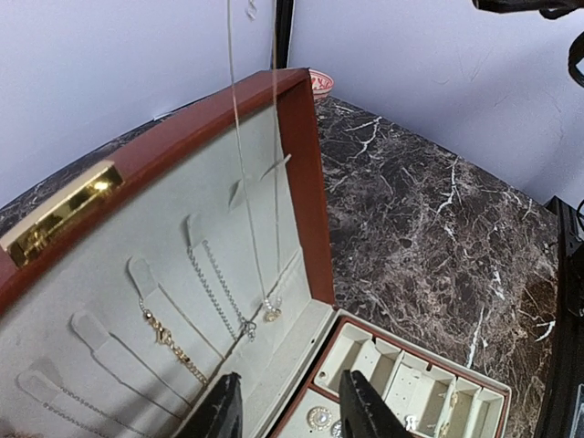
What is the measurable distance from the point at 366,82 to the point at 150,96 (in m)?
0.463

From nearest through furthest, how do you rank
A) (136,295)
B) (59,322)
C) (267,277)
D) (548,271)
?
(59,322)
(136,295)
(267,277)
(548,271)

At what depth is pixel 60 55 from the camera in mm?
335

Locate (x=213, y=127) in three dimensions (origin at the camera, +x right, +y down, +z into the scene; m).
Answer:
(-0.022, -0.029, 0.093)

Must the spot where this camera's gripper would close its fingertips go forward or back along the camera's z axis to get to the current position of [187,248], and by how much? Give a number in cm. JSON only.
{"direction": "forward", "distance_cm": 2.2}

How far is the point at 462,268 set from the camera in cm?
33.8

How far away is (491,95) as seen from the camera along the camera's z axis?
0.480 m

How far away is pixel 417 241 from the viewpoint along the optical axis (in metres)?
0.365

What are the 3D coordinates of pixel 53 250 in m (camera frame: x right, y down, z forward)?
(-0.051, 0.007, 0.056)

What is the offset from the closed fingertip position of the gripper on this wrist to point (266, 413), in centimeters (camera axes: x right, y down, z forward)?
(-1.3, 6.7, 7.8)

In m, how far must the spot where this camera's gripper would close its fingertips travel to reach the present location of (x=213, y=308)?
0.058

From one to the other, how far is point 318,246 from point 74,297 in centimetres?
14.6

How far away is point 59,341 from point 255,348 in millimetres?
117

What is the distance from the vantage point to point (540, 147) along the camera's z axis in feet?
1.501

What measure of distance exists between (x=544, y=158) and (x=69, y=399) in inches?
28.55

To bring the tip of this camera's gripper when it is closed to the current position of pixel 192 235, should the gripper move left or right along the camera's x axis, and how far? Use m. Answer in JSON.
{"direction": "left", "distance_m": 0.037}

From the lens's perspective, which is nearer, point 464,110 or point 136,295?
point 136,295

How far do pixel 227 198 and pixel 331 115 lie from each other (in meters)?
0.496

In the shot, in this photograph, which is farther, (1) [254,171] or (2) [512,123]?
(2) [512,123]

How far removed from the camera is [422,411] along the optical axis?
7.22 inches

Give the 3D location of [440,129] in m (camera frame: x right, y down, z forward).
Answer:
(0.333, -0.195, 0.593)

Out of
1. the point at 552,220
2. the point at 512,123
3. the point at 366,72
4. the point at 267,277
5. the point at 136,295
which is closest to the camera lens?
the point at 136,295

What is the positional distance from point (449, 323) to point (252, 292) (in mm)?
238

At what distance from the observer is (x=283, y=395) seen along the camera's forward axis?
181 mm

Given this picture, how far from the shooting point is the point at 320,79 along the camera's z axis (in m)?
0.577

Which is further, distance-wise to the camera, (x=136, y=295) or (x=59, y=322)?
(x=136, y=295)

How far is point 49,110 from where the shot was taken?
36.7 cm
